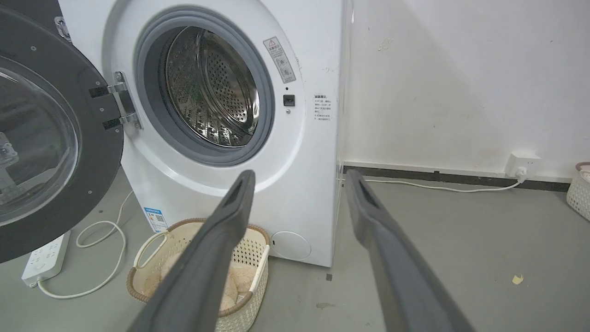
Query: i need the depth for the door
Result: 42.6 cm
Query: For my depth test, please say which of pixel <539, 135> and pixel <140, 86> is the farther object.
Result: pixel <539, 135>
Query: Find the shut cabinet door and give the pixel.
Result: no shut cabinet door visible
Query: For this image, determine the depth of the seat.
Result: not in this picture
